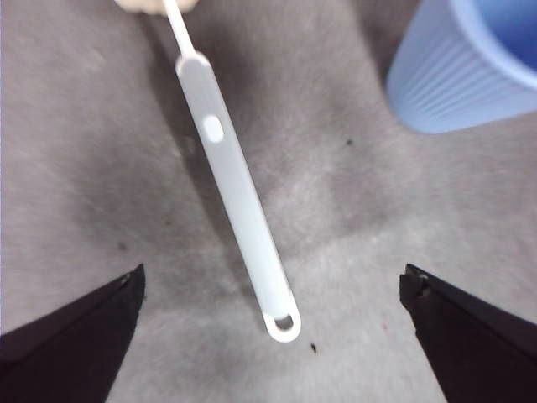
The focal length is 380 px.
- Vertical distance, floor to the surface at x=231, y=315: 0 cm
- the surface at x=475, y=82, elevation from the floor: 9 cm
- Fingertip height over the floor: 9 cm
